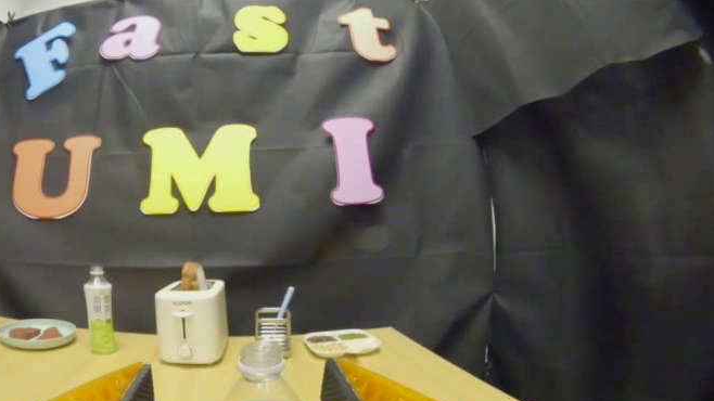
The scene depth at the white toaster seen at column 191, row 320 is 54.1 centimetres.
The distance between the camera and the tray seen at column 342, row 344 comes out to 66.9 centimetres.
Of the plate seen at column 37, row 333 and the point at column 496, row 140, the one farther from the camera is the point at column 496, row 140.
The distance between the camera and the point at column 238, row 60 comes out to 98.4 centimetres.
